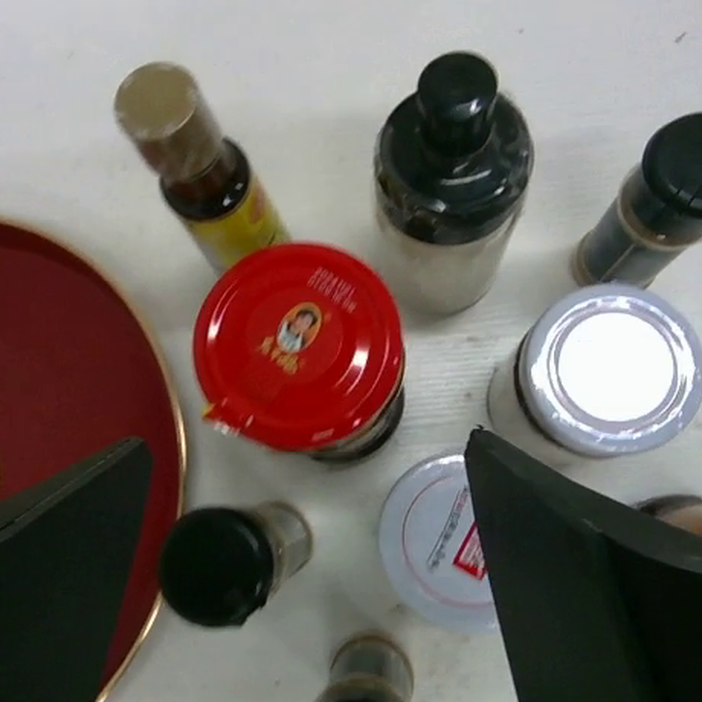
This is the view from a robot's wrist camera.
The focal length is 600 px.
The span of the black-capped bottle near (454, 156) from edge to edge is 5.6 centimeters.
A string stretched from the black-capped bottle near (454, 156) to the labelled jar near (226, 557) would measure 15.6 centimeters.
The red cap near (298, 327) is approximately 6.3 centimeters in width.
